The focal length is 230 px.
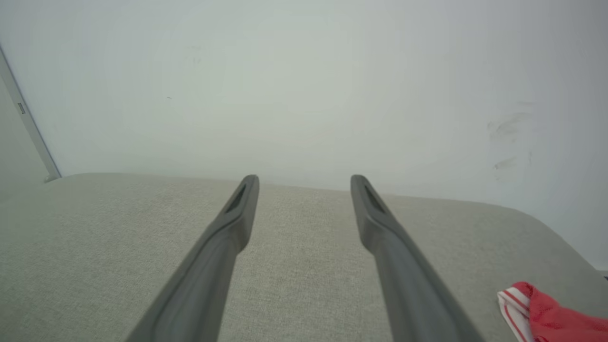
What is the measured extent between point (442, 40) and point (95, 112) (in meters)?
0.975

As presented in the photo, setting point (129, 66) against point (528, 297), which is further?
point (129, 66)

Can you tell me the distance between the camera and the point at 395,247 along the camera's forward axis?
71 millimetres

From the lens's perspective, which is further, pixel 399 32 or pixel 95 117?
pixel 95 117

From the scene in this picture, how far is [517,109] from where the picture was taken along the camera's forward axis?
1.598ft

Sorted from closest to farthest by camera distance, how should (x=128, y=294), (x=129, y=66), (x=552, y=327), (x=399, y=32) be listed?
(x=552, y=327), (x=128, y=294), (x=399, y=32), (x=129, y=66)

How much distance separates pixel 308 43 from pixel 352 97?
154 millimetres

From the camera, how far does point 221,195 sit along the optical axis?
0.452m

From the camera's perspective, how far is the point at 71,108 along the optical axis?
0.728 m

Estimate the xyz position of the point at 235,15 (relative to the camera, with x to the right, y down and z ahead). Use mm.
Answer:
(-152, -344, 521)

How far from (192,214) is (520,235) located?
526 mm

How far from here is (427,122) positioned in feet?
1.753

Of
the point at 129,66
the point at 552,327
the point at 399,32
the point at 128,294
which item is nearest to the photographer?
the point at 552,327

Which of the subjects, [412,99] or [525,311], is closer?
[525,311]

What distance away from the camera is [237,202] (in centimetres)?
9.4

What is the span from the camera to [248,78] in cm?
57.3

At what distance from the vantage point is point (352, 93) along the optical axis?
0.541 meters

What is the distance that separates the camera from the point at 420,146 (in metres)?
0.560

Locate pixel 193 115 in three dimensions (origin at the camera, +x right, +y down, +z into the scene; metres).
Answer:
(-0.304, -0.145, 0.646)

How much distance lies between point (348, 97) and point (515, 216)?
397 millimetres

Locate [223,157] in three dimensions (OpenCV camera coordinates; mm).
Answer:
(-233, -31, 681)

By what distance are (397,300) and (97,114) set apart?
959 mm

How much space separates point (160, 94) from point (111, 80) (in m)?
0.164
